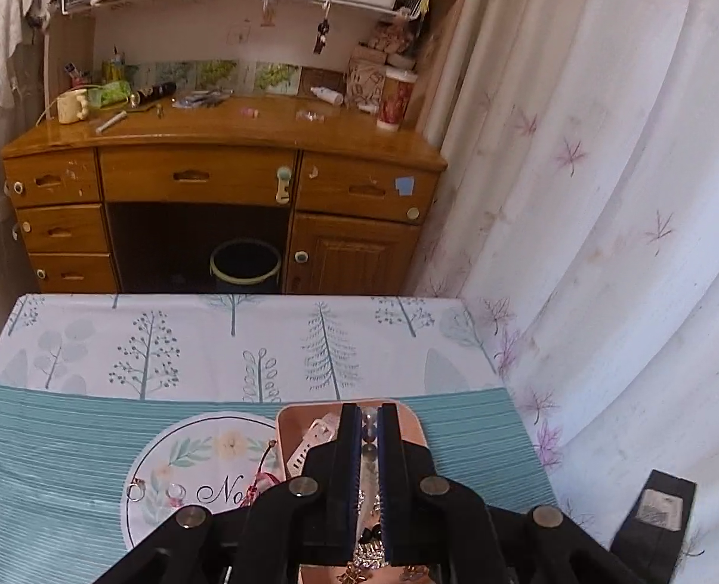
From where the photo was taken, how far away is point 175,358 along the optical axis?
364 mm

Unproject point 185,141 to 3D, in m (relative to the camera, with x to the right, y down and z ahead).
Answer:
(-0.380, -0.332, 0.690)

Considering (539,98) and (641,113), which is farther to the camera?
(539,98)

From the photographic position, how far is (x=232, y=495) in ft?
0.890

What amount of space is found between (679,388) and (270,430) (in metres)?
0.442

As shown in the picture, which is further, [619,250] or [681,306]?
[619,250]

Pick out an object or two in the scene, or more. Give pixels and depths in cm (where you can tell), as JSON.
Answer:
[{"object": "wooden desk", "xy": [224, 178], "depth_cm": 77.3}, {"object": "red cord", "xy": [260, 474]}, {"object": "pink tray", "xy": [410, 426], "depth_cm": 32.3}, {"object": "round printed medallion", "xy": [171, 476], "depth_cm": 26.8}]

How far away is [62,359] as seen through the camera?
12.48 inches

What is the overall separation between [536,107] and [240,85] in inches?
38.45

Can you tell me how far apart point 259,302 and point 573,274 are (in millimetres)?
443

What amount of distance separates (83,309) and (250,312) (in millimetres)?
231

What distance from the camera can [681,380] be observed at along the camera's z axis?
0.909 ft

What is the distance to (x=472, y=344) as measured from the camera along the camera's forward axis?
18.86 inches

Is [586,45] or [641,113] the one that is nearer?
[641,113]

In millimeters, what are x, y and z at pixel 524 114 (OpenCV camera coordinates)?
(318, -353, 606)

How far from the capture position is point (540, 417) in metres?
0.553

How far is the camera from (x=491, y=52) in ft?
2.234

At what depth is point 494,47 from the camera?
2.197 ft
